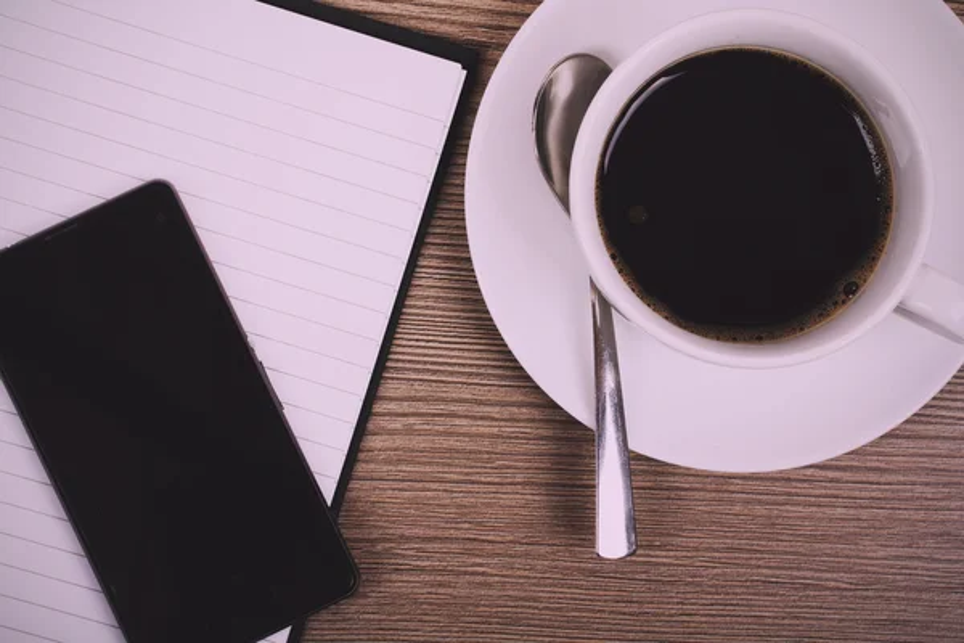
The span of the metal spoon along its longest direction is 13.2 centimeters.
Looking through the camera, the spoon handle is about 26.0 centimeters away.
